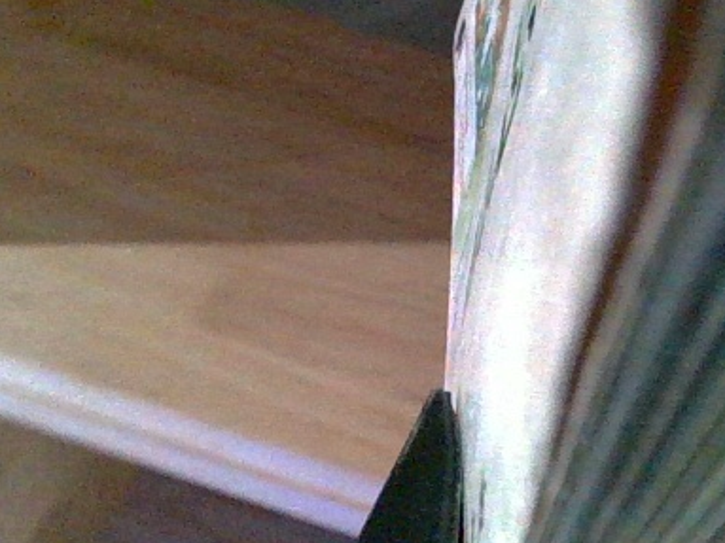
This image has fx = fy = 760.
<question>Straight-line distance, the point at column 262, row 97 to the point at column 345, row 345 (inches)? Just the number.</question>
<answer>6.6</answer>
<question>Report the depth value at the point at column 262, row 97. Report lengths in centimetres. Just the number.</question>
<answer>39.4</answer>
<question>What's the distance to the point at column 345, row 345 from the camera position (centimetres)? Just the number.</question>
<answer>28.3</answer>
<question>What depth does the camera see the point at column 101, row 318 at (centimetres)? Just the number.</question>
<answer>27.2</answer>
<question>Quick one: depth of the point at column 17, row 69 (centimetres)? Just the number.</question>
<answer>37.0</answer>
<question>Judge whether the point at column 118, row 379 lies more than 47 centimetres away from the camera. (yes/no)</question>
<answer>No</answer>
